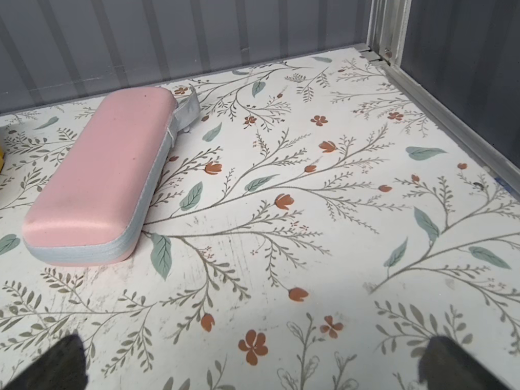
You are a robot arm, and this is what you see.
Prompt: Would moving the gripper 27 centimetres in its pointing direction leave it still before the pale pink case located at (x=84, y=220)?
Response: no

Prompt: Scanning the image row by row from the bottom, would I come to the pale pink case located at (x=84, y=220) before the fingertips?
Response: no

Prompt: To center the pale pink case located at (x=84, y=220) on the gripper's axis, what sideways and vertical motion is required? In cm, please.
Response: left: 11.5 centimetres / down: 4.6 centimetres

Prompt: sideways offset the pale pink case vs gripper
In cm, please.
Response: left: 11.5 centimetres

